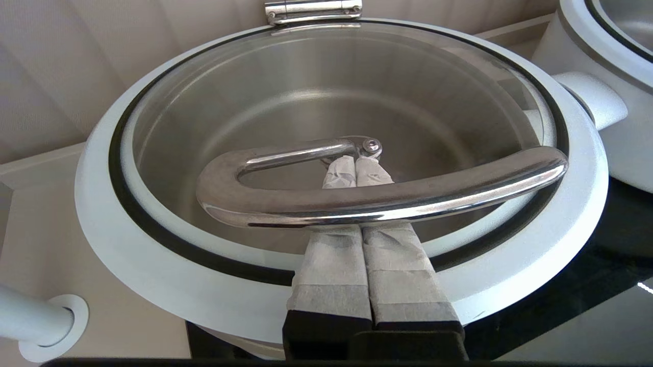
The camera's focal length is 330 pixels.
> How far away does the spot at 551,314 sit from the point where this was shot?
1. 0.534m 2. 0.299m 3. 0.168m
2.
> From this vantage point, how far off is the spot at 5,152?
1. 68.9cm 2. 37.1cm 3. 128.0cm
2.
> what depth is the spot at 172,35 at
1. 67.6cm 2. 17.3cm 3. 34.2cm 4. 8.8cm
3.
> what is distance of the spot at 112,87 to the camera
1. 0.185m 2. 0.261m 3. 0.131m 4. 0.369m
4.
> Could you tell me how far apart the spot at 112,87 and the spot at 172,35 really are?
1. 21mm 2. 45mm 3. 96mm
3.
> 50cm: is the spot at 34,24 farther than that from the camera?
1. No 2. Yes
1.
